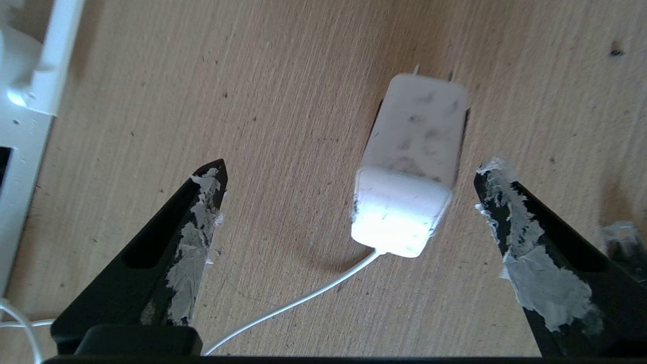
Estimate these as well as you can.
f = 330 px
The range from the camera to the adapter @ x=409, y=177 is 0.089 m.
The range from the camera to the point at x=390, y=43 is 0.166 m.
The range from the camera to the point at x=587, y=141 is 0.143 m.
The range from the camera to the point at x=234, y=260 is 0.185 m.
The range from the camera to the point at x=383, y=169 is 0.091 m.
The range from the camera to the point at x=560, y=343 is 0.073 m.
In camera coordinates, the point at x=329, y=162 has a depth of 0.173 m.
